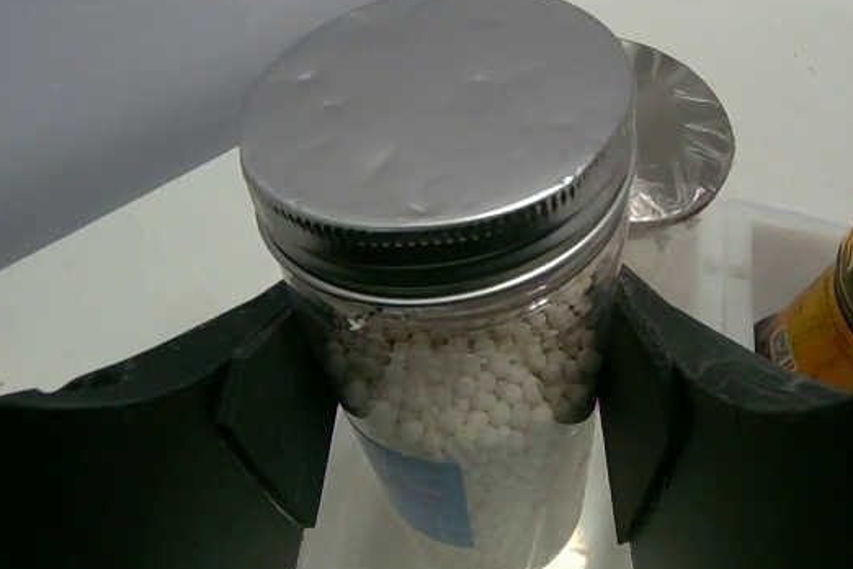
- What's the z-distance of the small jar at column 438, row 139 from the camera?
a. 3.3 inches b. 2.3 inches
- a
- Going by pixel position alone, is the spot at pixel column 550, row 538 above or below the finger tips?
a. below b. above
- a
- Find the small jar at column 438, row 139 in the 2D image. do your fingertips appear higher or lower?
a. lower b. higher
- a
